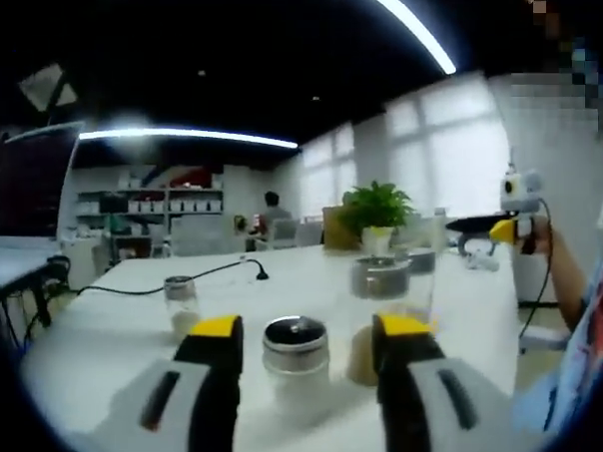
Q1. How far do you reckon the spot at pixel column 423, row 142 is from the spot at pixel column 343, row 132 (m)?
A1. Between the spot at pixel column 423, row 142 and the spot at pixel column 343, row 132, the distance is 1.60 m.

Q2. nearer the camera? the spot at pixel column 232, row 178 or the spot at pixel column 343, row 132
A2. Of the spot at pixel column 343, row 132 and the spot at pixel column 232, row 178, the one nearer the lens is the spot at pixel column 343, row 132.

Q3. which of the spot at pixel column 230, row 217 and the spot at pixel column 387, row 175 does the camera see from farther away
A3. Depth comparison of the spot at pixel column 230, row 217 and the spot at pixel column 387, row 175: the farther is the spot at pixel column 387, row 175.

